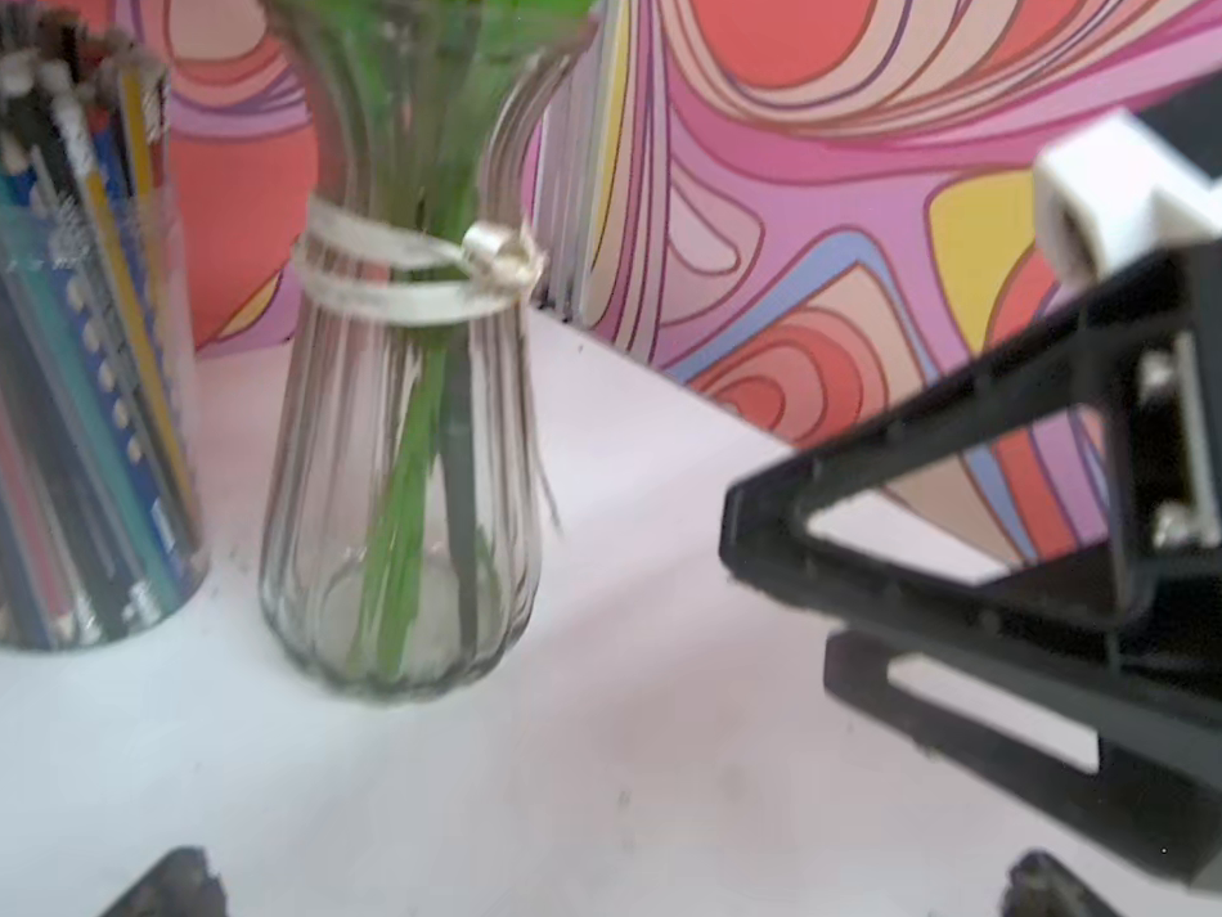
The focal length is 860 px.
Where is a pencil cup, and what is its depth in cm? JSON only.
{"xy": [40, 302], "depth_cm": 25.6}
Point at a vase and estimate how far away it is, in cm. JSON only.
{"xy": [400, 554], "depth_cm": 28.5}
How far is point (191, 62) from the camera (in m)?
0.480
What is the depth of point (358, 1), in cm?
21.1
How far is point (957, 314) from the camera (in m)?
0.504
